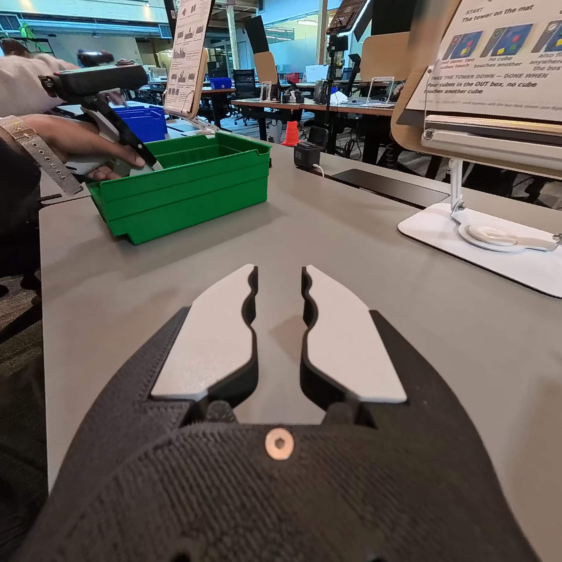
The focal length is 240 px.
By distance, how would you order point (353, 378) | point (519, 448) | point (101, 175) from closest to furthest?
point (353, 378), point (519, 448), point (101, 175)

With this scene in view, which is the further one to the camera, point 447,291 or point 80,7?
point 80,7

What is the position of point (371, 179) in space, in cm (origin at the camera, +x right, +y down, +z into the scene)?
(22.5, -25.1, 58.4)

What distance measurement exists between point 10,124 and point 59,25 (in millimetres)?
7541

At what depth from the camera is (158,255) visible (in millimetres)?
354

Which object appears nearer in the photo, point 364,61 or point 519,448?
point 519,448

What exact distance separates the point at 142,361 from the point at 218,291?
0.041 m

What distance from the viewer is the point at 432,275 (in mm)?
306

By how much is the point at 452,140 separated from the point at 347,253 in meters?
0.174

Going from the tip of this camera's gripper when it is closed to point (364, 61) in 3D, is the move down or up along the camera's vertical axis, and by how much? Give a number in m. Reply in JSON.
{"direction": "up", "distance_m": 1.526}

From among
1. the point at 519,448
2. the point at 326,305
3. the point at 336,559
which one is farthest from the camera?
the point at 519,448

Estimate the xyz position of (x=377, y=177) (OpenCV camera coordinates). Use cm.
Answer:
(24.2, -26.2, 59.4)

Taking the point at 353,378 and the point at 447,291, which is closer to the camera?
the point at 353,378

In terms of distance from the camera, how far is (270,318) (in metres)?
0.259

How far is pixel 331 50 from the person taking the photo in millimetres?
1596

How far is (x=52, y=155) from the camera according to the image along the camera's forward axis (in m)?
0.301

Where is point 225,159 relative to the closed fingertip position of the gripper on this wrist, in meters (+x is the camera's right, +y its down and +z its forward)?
(-0.090, -0.190, 0.238)

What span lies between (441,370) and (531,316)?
0.449 ft

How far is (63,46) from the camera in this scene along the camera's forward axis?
472.7 cm

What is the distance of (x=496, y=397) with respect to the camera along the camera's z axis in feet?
0.625

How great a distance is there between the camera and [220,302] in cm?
9.8

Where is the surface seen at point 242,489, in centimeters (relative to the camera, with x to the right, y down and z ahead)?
(-0.7, 3.9, 4.4)

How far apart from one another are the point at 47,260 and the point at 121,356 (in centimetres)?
25.0

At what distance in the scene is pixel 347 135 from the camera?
384.8cm

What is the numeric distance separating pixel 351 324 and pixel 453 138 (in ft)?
0.999

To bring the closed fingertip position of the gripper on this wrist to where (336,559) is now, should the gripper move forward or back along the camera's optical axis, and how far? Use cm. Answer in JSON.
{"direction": "back", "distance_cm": 10.9}

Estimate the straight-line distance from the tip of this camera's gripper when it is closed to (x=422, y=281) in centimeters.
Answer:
23.4
